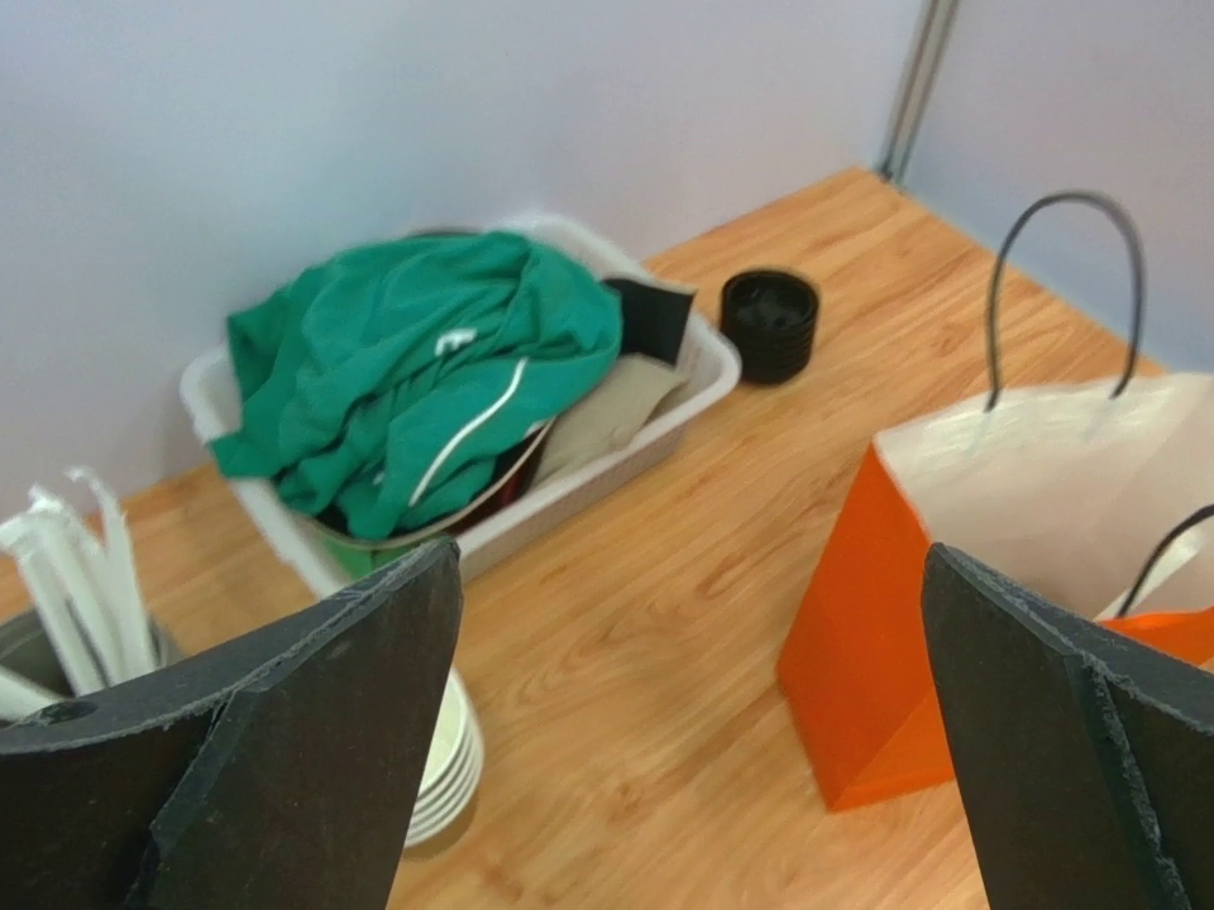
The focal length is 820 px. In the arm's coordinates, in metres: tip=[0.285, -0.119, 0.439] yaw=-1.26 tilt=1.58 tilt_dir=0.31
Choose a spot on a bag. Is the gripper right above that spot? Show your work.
Bag: at (1062, 478)
Spot straight below the gripper: below the image
Offset right in the image ≈ 0.236 m
Offset up in the image ≈ 0.234 m
Image right, in the arm's axes = (cos(yaw), sin(yaw)) = (cos(-1.26), sin(-1.26)) = (0.306, -0.952)
Image up, in the arm's axes = (-sin(yaw), cos(yaw)) = (0.952, 0.306)
Move = offset right × image right + offset up × image up = 0.236 × (0.306, -0.952) + 0.234 × (0.952, 0.306) = (0.295, -0.153) m
New position = tip + move = (0.285, -0.119) + (0.295, -0.153) = (0.580, -0.272) m
Distance to move = √(0.295² + (-0.153)²) = 0.332 m
Lined up (within 0.02 m)? 0.332 ≥ 0.02, so no
